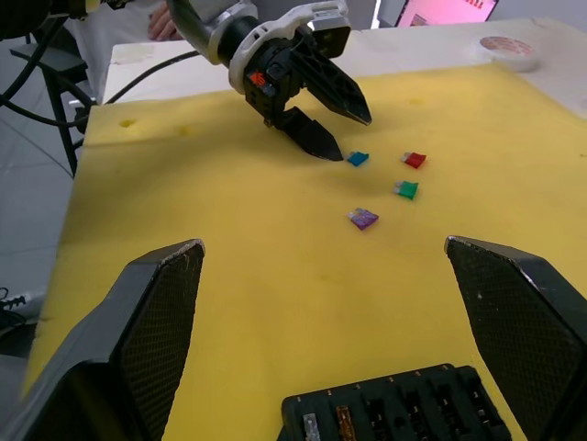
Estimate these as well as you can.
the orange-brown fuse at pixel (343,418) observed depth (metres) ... 0.152
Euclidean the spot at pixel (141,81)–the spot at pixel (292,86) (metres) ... 0.222
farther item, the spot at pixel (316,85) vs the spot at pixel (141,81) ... spot at pixel (141,81)
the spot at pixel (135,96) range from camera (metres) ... 0.398
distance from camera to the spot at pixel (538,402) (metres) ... 0.067
